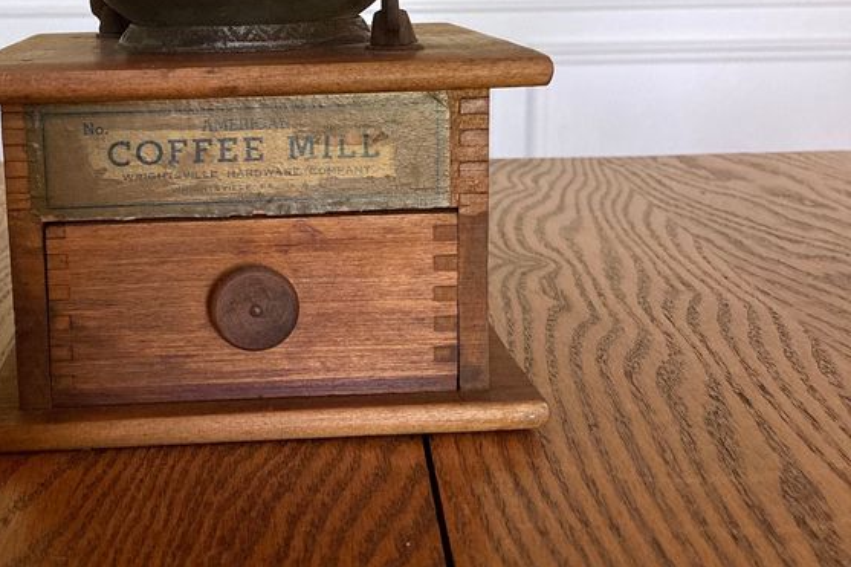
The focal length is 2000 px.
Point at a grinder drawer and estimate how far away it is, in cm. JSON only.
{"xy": [251, 306], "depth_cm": 54.9}
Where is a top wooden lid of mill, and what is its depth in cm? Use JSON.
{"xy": [237, 69], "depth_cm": 52.8}
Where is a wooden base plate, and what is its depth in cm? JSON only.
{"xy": [254, 414], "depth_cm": 54.1}
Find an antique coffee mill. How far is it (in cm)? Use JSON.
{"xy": [278, 147], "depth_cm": 54.6}
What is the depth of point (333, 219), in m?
0.55
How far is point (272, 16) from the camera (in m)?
0.56
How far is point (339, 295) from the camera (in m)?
0.56
